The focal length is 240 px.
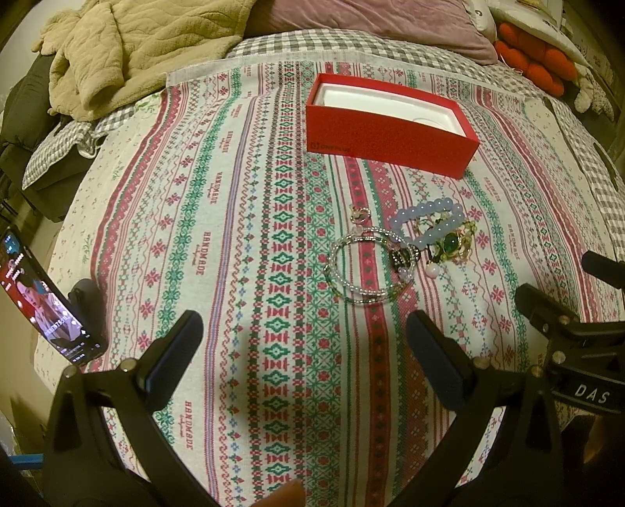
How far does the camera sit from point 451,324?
0.484 ft

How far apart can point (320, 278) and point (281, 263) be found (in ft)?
0.10

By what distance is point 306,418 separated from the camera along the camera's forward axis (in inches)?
5.01

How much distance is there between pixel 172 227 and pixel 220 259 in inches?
2.56

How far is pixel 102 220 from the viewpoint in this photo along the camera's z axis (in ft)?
0.77

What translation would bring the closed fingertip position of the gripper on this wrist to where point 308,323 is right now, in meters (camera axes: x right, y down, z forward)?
(0.004, 0.018, 0.027)

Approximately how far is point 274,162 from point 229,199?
2.25 inches

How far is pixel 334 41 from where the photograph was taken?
1.136 ft

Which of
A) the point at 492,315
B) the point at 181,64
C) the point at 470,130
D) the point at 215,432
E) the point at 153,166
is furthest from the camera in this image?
the point at 181,64

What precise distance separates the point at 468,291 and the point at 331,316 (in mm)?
119

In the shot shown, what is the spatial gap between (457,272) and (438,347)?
13.1 centimetres

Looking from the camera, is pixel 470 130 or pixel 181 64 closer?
pixel 470 130

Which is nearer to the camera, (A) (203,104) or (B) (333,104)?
(B) (333,104)

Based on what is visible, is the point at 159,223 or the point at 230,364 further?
the point at 159,223

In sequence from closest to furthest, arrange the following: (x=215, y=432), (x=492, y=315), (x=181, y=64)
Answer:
(x=215, y=432) < (x=492, y=315) < (x=181, y=64)

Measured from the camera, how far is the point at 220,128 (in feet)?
0.87

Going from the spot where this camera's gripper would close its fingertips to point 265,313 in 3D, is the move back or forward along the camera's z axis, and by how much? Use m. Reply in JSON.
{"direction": "forward", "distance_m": 0.031}

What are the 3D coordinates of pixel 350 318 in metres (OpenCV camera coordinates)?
(0.033, 0.051, 0.160)

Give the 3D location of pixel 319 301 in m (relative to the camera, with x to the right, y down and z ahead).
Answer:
(0.012, 0.039, 0.166)

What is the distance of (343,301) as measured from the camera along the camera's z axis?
167 mm

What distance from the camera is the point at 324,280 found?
17.5 cm

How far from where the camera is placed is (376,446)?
113mm

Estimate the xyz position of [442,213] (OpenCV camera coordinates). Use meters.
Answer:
(0.131, -0.030, 0.197)

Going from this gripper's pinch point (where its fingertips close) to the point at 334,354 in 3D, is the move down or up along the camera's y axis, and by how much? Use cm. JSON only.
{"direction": "down", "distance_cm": 3.7}

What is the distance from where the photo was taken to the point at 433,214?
0.647 ft

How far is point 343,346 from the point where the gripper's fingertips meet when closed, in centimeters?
4.6

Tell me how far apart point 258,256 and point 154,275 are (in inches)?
3.87
